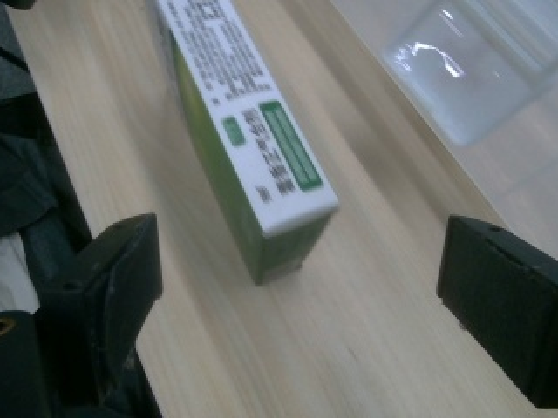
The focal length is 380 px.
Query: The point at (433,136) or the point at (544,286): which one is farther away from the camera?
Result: Of the point at (433,136) and the point at (544,286), the more distant from the viewpoint is the point at (433,136).
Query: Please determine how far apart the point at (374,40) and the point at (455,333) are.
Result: Measured in 3D, the distance from the point at (374,40) to the point at (455,333) is 20.3 cm.
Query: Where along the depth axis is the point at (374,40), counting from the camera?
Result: Seen from the camera, the point at (374,40) lies at a depth of 27.7 cm.
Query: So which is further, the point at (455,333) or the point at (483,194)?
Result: Of the point at (455,333) and the point at (483,194), the one sitting further away is the point at (483,194).
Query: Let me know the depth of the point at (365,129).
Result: The distance from the camera to the point at (365,129) comes out to 24.7 cm.
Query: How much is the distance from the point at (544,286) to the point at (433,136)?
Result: The segment joining the point at (544,286) and the point at (433,136) has a length of 20.1 cm.
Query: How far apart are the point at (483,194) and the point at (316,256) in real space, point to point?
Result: The straight-line distance between the point at (483,194) and the point at (316,256) is 11.6 cm.
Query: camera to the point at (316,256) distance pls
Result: Relative to the camera, the point at (316,256) sits at a depth of 21.2 cm.
